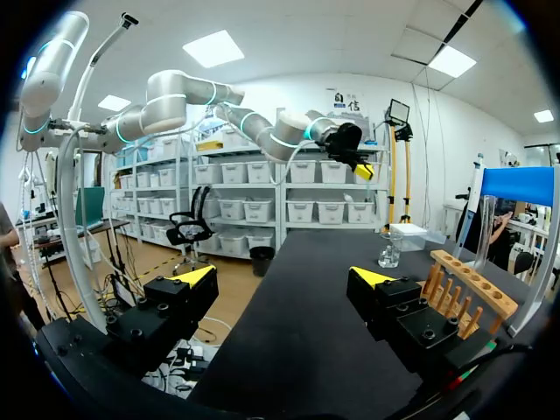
* **3D dist pixel x=442, y=193 to pixel x=325, y=186:** 1.97 metres
* **3D dist pixel x=305, y=81 to pixel x=287, y=205:** 1.83 metres
* **3D dist pixel x=212, y=155 to pixel x=320, y=213:** 1.54 metres
* **camera depth of pixel x=175, y=157:** 2.15 metres
* **farther item, pixel x=325, y=186 vs pixel x=212, y=155:** pixel x=212, y=155
* **measured depth of pixel x=442, y=193:** 2.02 metres
